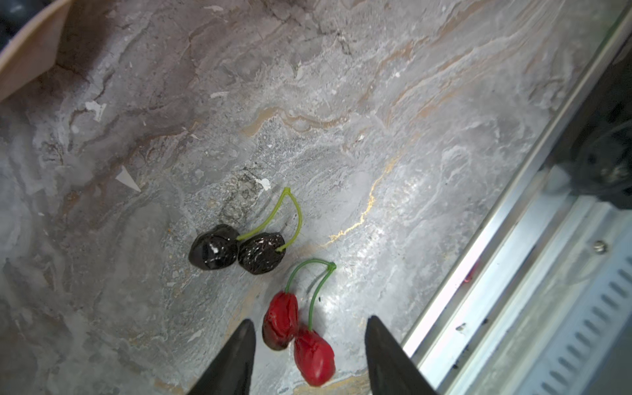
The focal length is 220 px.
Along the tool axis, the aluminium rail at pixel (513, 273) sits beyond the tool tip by 6 cm.
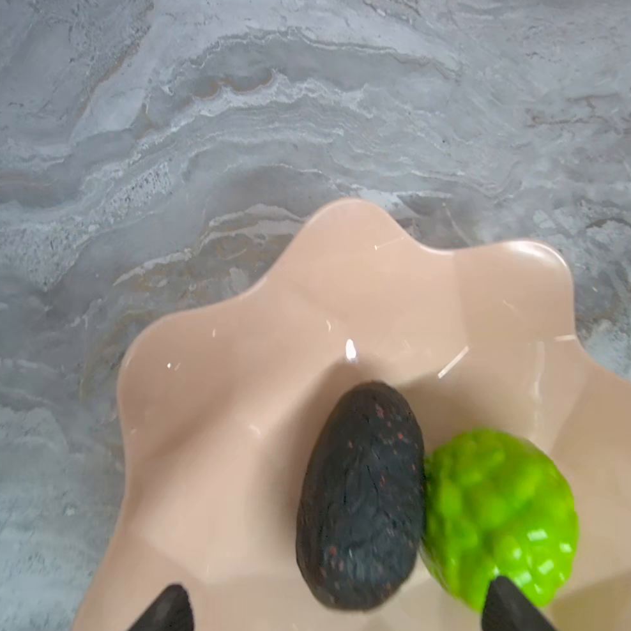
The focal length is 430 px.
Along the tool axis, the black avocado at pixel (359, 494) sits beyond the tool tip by 7 cm.
